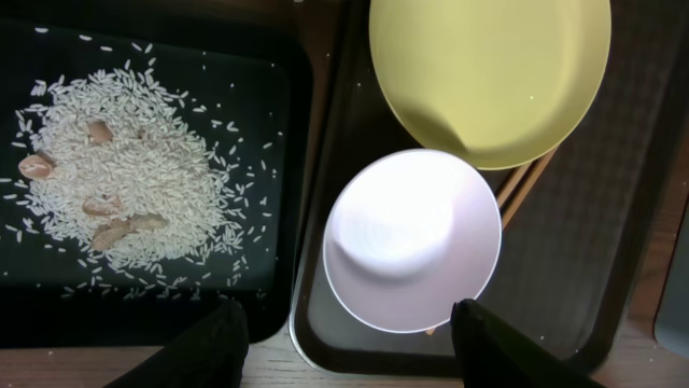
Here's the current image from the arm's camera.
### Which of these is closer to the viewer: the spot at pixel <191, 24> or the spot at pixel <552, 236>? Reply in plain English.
The spot at pixel <191, 24>.

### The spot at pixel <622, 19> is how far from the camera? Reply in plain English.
I'd say 28.0 cm.

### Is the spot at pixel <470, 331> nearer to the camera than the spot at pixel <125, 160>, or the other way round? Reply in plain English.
The spot at pixel <470, 331> is closer.

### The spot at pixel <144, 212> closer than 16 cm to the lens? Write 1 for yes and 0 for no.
0

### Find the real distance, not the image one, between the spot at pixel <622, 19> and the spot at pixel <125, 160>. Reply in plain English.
Just about 38.4 cm.

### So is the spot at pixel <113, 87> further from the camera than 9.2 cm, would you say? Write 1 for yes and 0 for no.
1

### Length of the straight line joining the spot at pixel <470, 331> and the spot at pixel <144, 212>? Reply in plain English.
Straight line: 21.1 cm.

